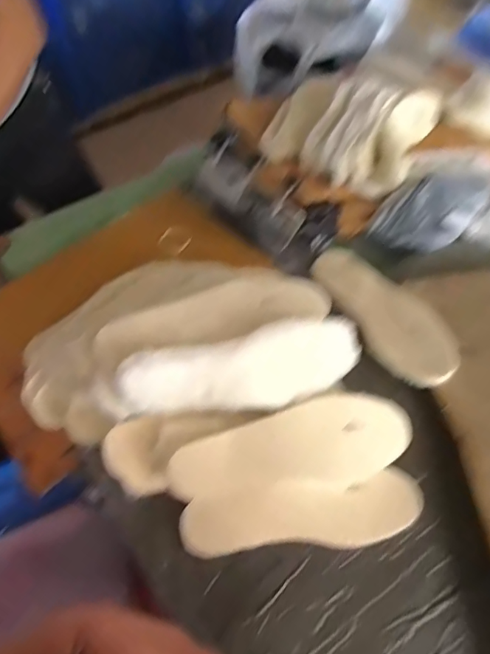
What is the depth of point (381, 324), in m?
0.671
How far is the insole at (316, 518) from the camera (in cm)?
55.2
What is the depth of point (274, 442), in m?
0.537
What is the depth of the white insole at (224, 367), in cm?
53.3
